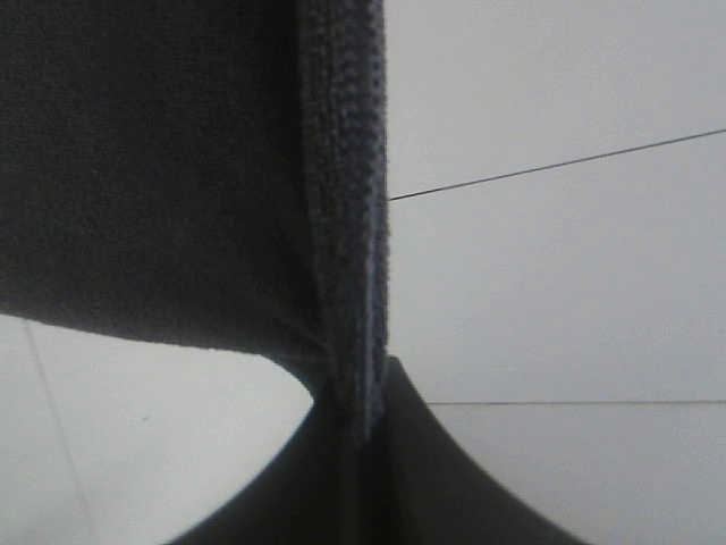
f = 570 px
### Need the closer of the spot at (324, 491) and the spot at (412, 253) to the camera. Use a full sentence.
Comparing the spot at (324, 491) with the spot at (412, 253), the nearer to the camera is the spot at (324, 491).

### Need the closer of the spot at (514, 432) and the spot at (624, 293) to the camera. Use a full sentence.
Comparing the spot at (514, 432) with the spot at (624, 293), the nearer to the camera is the spot at (624, 293).

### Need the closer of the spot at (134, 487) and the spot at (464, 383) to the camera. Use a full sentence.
Comparing the spot at (134, 487) with the spot at (464, 383), the nearer to the camera is the spot at (134, 487).

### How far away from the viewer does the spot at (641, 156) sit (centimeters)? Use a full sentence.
The estimated depth of the spot at (641, 156) from the camera is 55.8 centimeters.

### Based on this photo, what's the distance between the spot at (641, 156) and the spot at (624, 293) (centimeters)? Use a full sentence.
The straight-line distance between the spot at (641, 156) and the spot at (624, 293) is 15.9 centimeters.

